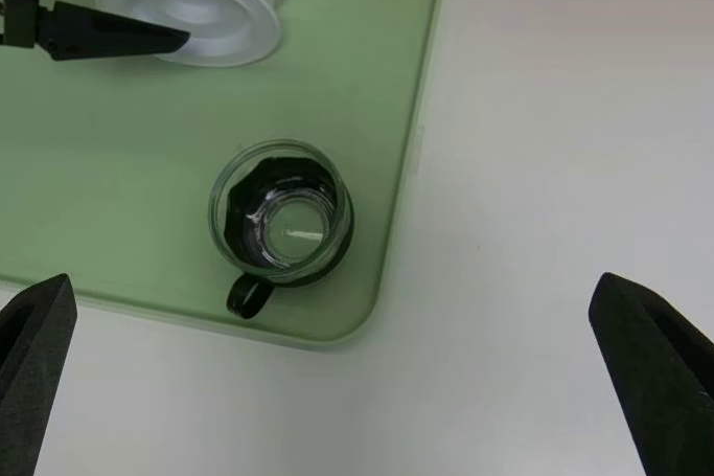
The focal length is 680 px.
Query: Is the cup narrow enough to fit between gripper fingers opened all the way to 10 cm? Format: JSON
Result: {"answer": true}
Query: Relative to the cup at pixel (x=282, y=212), where is the green tray at pixel (x=54, y=162) along the camera's left/right, up/down and forward/back axes? [centimeters] Count right and down and forward as positive. Format: JSON
Result: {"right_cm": -16, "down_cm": -4, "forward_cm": 6}
